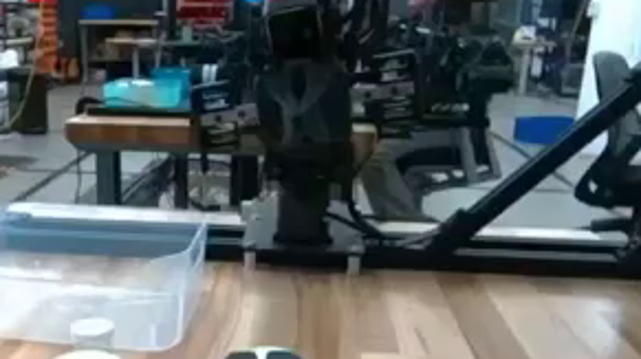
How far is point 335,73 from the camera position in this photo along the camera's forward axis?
2.055 feet

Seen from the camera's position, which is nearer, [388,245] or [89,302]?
[89,302]

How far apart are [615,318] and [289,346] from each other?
31.4 cm

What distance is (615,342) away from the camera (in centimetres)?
63.5

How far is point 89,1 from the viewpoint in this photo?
192.24 inches

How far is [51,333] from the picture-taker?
1.810 feet

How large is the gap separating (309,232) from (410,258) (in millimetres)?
112

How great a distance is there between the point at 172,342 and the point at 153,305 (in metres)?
0.036

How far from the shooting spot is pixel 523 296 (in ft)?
2.393

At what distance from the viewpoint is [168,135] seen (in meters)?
1.749

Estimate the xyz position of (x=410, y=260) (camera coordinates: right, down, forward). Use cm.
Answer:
(9.4, 8.9, 78.7)

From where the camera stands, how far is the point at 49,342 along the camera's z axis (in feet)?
1.800

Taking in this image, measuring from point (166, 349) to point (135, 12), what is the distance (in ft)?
15.478

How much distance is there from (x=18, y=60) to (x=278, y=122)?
4.717 meters

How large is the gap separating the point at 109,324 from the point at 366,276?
321 mm

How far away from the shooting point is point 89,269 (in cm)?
71.1

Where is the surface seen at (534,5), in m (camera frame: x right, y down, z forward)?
(1.333, -1.092, 4.974)

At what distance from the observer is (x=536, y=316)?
0.685 meters

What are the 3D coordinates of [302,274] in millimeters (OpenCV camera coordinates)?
(-20, 100, 754)
